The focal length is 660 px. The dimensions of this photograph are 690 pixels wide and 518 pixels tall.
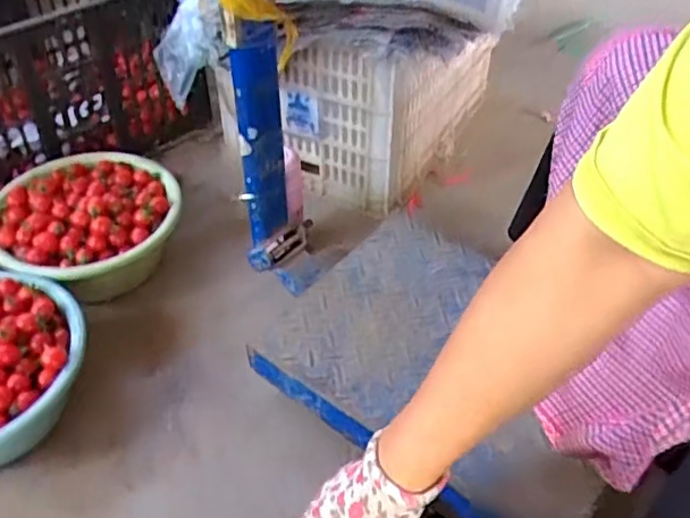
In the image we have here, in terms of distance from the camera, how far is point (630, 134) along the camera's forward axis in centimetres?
32.9

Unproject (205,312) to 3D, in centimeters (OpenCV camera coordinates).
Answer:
(-19.0, 7.4, 89.8)

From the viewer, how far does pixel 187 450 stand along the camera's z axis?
763 mm

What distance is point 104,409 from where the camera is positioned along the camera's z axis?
2.588 feet

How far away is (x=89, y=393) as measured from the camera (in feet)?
2.643

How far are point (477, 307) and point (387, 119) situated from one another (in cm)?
59.5

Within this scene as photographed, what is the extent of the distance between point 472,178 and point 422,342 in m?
0.515

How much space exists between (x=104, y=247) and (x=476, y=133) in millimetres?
713

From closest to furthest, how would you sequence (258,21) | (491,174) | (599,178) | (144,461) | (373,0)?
1. (599,178)
2. (258,21)
3. (144,461)
4. (373,0)
5. (491,174)

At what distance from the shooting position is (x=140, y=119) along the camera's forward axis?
1.066m

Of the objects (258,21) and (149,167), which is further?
(149,167)

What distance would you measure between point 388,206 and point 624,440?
0.652m

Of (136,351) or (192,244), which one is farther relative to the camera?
(192,244)

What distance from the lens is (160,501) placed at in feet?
2.331

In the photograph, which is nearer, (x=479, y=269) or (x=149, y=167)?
(x=479, y=269)

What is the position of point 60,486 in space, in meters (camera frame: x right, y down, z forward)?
(-0.310, 0.248, 0.709)

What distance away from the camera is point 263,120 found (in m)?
0.746

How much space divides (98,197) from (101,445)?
1.042 ft

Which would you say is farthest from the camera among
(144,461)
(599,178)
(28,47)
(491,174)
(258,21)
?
(491,174)

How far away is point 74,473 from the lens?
72.3 cm

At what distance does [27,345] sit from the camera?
28.24 inches

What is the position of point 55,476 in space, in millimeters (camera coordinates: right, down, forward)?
(-320, 240, 718)

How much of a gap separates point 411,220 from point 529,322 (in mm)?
551
